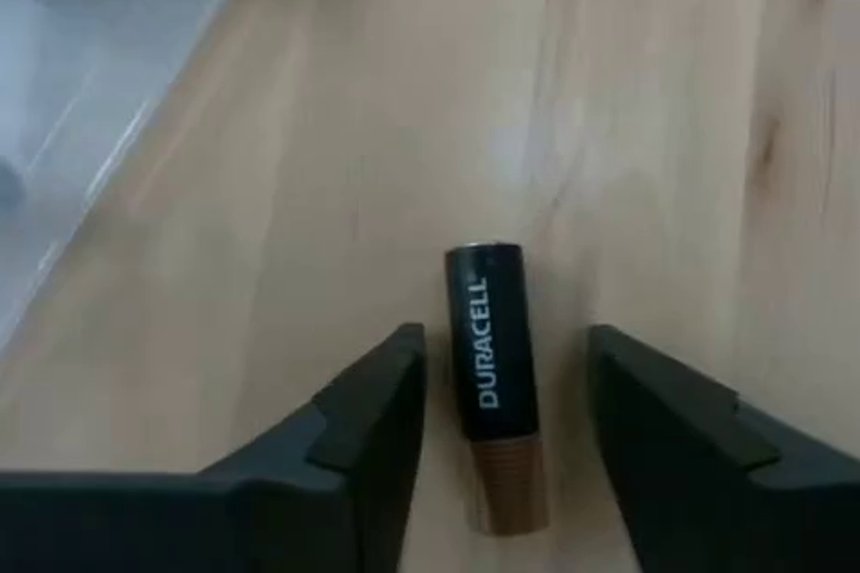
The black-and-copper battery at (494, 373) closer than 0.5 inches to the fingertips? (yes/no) no
